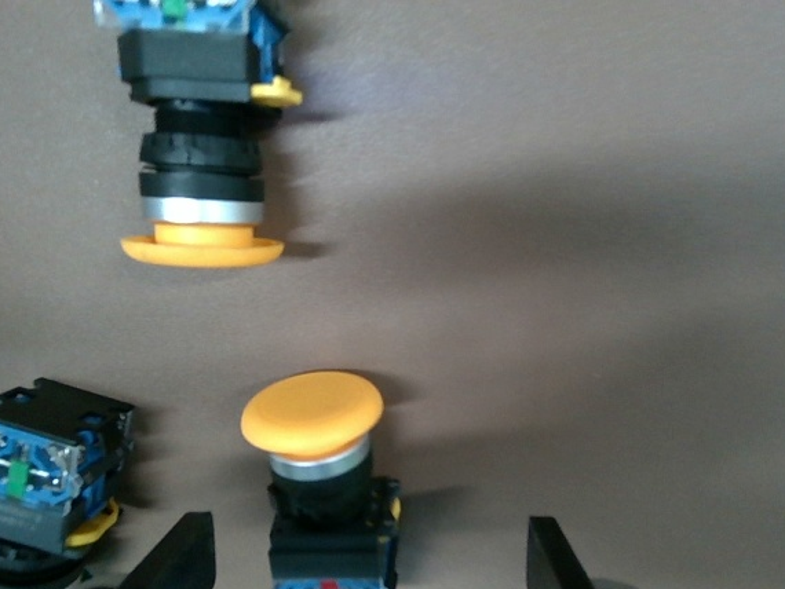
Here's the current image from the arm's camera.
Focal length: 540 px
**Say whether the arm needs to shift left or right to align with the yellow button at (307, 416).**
Left

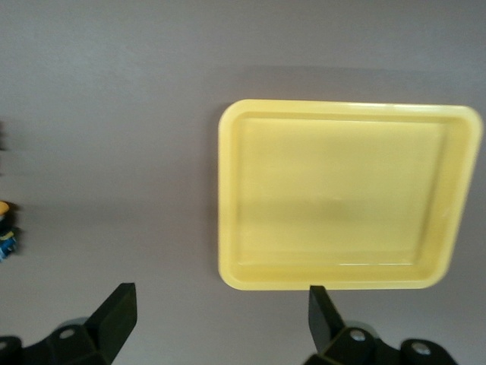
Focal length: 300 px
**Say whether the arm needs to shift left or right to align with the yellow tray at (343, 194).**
Right

